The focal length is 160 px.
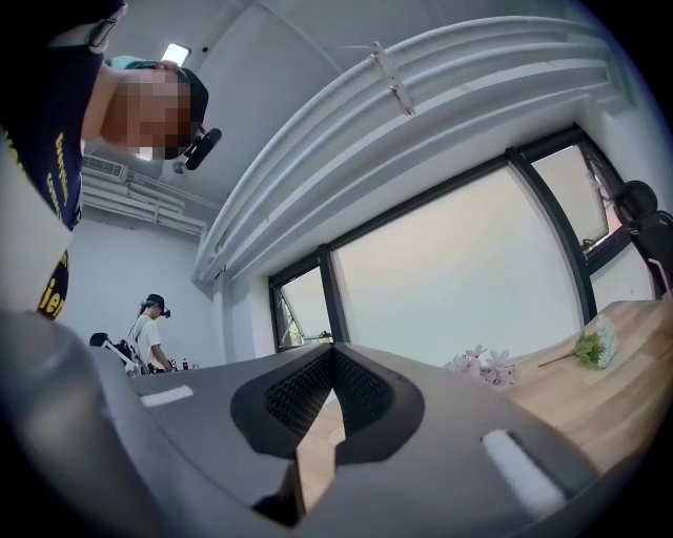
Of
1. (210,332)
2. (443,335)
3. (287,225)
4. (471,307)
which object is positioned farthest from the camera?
(210,332)

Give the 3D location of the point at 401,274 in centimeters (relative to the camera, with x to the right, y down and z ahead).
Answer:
(45.4, 5.6, 106.8)

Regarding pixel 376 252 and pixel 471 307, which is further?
pixel 376 252

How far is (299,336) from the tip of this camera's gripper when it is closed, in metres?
2.02

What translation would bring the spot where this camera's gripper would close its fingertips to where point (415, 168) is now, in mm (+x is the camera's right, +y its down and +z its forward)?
(460, -612, 663)

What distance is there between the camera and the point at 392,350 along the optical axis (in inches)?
39.82

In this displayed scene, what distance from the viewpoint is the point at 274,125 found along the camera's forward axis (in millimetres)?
1422

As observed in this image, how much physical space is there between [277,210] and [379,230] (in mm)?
837

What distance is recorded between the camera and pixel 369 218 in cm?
119.2

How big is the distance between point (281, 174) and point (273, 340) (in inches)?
64.76

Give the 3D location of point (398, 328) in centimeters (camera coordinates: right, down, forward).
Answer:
(42.6, 42.4, 101.9)

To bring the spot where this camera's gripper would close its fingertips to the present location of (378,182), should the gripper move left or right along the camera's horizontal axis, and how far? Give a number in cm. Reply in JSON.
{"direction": "right", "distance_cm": 26.3}

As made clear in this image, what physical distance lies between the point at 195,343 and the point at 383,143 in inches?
118.76

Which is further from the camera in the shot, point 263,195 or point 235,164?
point 235,164

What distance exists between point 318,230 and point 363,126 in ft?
2.47

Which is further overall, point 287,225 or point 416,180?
point 287,225

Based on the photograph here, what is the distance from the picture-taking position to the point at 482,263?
759mm

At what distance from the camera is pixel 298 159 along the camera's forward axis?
2.780 feet

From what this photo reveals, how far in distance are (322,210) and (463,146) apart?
3.285 ft

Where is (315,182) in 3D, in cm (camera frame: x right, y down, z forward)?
(-14.0, -59.3, 103.9)

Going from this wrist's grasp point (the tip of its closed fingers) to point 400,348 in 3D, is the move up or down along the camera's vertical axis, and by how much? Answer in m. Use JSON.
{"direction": "down", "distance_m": 0.508}

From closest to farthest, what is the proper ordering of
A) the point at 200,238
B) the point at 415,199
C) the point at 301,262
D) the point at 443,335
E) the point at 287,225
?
the point at 443,335
the point at 415,199
the point at 287,225
the point at 301,262
the point at 200,238

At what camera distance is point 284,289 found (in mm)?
1945

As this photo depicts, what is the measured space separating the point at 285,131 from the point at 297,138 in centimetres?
6.8

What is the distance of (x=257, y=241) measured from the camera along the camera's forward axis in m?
1.53

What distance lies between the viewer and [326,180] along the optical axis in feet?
3.41

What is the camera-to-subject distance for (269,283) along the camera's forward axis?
188.8 cm
